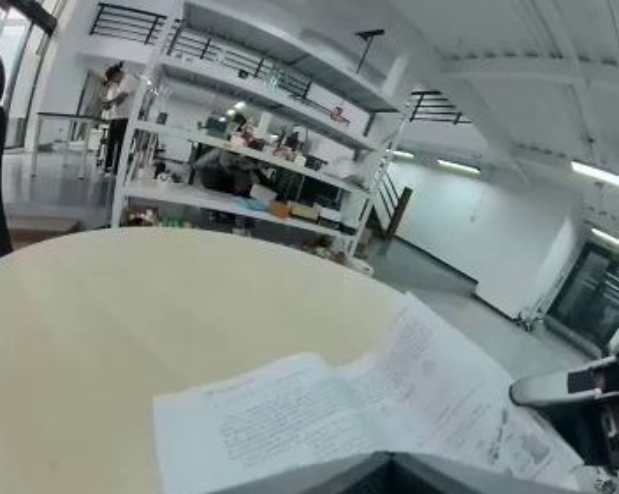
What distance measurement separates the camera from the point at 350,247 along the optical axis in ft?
8.656

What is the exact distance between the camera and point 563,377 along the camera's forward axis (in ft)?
0.434

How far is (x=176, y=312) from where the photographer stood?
0.368 meters

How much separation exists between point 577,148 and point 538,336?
360.2cm

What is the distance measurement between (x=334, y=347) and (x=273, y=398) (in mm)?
150

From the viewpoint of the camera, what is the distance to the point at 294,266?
2.281ft

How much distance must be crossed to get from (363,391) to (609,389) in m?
0.258

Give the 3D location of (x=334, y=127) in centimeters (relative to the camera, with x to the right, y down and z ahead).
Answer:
(16.7, -95.9, 217.0)

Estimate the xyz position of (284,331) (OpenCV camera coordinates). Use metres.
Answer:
(-0.041, 0.121, 0.385)

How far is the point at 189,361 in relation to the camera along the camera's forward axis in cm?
28.0

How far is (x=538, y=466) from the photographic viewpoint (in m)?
0.103

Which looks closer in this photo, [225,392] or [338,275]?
[225,392]

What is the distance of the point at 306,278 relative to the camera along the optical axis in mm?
630

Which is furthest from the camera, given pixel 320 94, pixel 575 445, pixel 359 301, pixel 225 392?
pixel 320 94

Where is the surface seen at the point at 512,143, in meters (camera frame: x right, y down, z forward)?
(3.070, -1.913, 3.549)

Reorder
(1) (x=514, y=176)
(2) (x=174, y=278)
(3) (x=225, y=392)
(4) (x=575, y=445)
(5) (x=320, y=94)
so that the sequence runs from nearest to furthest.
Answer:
(4) (x=575, y=445) → (3) (x=225, y=392) → (2) (x=174, y=278) → (1) (x=514, y=176) → (5) (x=320, y=94)

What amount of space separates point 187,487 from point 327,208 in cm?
233.8

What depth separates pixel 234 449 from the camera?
0.183 metres

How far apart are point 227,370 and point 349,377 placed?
0.474 feet

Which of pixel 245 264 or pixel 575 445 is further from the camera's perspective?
pixel 245 264

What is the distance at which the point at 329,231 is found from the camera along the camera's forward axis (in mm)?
2428

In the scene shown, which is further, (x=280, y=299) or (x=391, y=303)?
(x=391, y=303)

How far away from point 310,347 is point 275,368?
0.275ft
